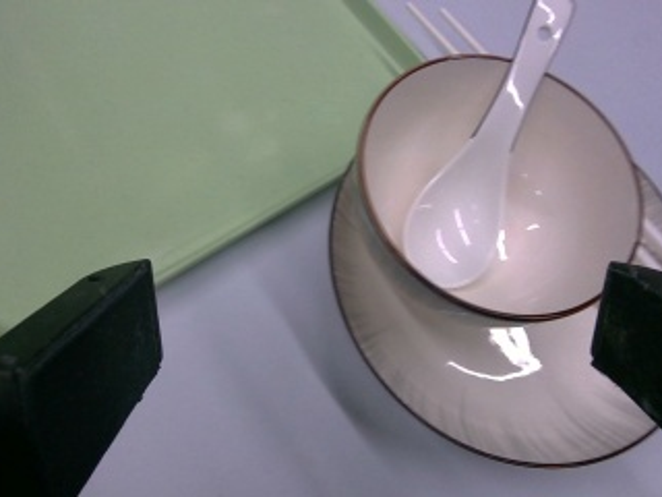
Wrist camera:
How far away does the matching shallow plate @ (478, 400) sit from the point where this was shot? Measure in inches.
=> 7.4
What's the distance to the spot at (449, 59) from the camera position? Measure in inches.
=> 7.5
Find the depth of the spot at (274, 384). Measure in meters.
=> 0.201
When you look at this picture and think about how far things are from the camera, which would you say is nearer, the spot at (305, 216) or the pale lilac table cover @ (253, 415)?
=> pale lilac table cover @ (253, 415)
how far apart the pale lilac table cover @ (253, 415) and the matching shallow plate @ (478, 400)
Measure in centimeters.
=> 9.7
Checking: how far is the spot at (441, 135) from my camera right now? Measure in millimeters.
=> 210
